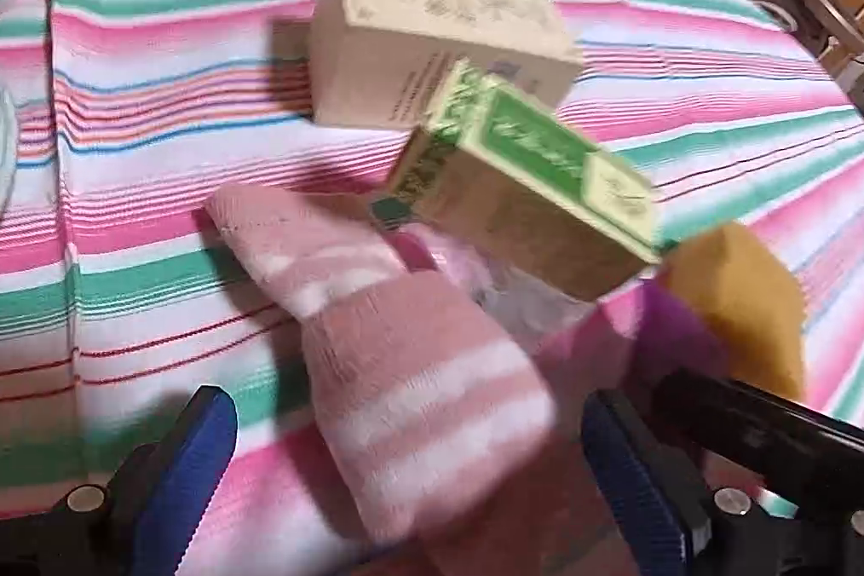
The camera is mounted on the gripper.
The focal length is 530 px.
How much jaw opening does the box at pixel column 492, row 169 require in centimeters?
approx. 4.0 cm

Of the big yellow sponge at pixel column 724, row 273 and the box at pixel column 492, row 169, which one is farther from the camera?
the big yellow sponge

